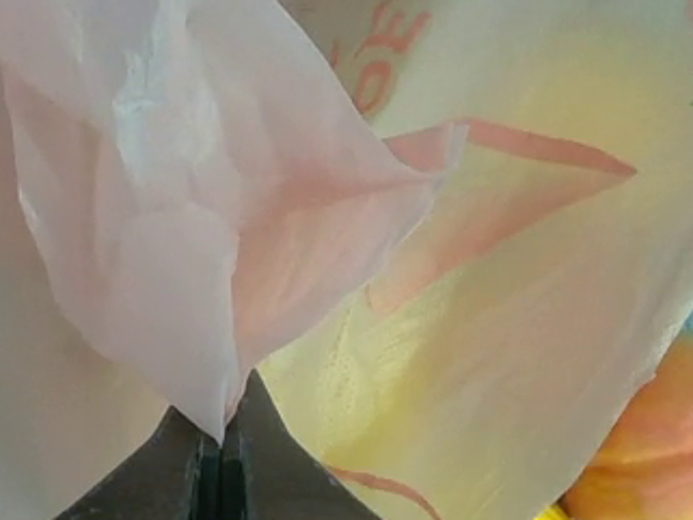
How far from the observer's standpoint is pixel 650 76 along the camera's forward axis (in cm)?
26.5

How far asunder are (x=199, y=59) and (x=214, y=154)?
0.053 feet

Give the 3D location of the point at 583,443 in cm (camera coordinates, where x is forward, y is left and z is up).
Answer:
(23.3, -6.2, -4.9)

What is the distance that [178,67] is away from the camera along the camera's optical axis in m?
0.137

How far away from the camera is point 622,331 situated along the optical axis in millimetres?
245

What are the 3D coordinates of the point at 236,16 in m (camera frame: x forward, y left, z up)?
(0.143, 0.019, 0.041)

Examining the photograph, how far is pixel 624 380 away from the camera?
24.0 centimetres

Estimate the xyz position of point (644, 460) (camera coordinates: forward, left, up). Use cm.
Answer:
(29.5, -9.8, -6.7)

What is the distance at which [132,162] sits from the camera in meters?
0.131

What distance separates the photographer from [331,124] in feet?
0.485

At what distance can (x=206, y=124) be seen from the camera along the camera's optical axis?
0.460 feet

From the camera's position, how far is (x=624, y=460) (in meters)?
0.298

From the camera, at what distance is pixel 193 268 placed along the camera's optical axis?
125 mm
